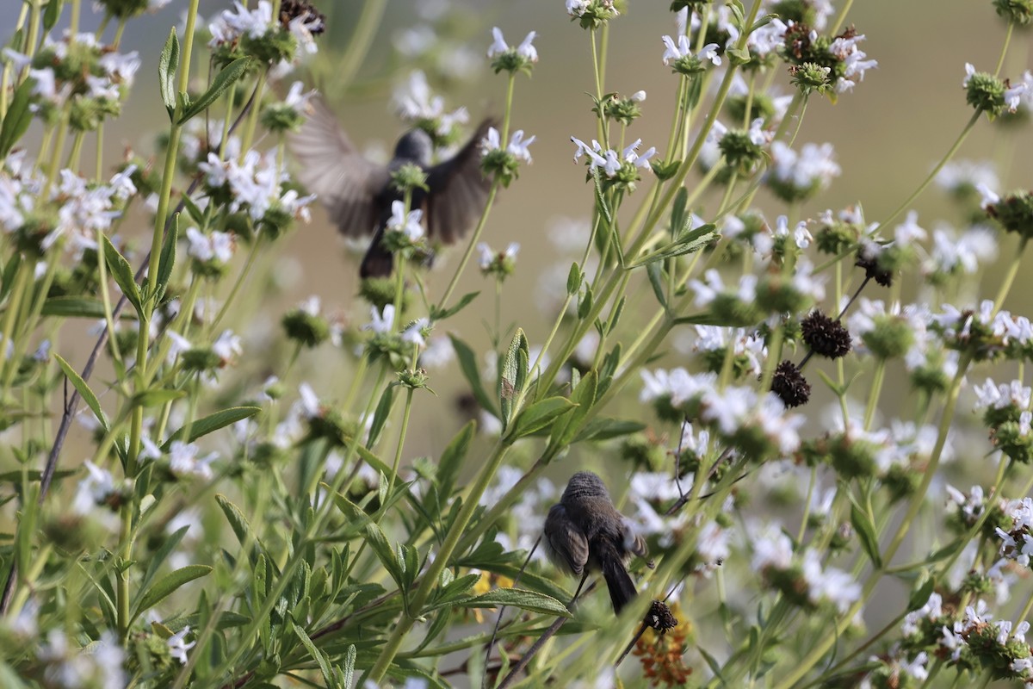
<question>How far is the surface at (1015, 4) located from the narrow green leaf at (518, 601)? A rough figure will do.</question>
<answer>Just about 56 centimeters.</answer>
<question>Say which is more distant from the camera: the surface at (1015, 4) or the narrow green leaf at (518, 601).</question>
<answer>The surface at (1015, 4), by depth.</answer>
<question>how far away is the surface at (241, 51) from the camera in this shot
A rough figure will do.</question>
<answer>That's 111 centimeters.</answer>
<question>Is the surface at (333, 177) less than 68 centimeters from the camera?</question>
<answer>No</answer>
